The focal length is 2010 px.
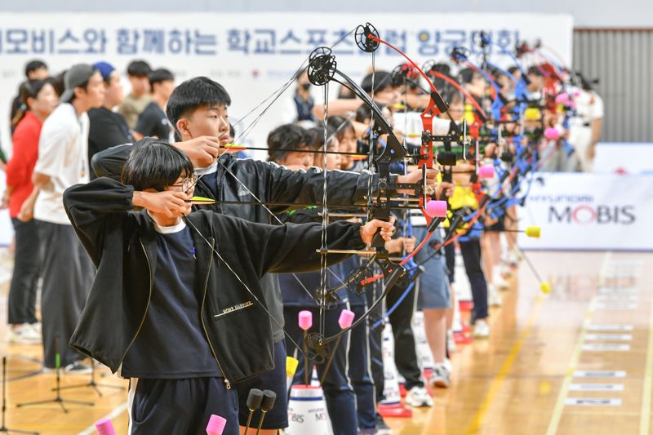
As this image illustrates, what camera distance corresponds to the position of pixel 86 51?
75.1ft

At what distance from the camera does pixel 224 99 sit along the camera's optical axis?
6.05 metres

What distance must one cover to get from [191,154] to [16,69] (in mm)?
17768

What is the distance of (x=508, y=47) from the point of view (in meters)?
22.2

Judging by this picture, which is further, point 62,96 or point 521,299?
point 521,299

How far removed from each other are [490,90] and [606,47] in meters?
12.4

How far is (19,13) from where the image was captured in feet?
75.5

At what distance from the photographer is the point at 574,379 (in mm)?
11297

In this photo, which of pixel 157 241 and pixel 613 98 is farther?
pixel 613 98

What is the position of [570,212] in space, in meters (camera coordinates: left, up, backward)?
(-2.63, 0.05, -21.65)

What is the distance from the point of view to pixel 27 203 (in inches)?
470

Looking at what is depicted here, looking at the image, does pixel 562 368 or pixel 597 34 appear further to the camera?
pixel 597 34

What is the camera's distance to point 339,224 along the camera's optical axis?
540 centimetres

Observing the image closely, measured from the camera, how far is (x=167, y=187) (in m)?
5.21

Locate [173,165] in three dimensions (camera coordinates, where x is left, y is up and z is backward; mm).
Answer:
(395, 135, -5192)

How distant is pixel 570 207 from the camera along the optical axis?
2159cm

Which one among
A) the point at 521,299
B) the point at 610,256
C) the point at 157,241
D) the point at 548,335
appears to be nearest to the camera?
the point at 157,241

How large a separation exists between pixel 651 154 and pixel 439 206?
18.4 metres

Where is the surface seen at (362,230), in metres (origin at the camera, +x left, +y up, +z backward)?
(-0.09, -0.03, -5.27)

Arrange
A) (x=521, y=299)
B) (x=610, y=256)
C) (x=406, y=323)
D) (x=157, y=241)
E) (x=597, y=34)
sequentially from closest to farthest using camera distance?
1. (x=157, y=241)
2. (x=406, y=323)
3. (x=521, y=299)
4. (x=610, y=256)
5. (x=597, y=34)

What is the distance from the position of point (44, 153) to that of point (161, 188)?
6109 mm

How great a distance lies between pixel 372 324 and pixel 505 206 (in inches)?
142

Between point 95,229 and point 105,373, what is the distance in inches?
263
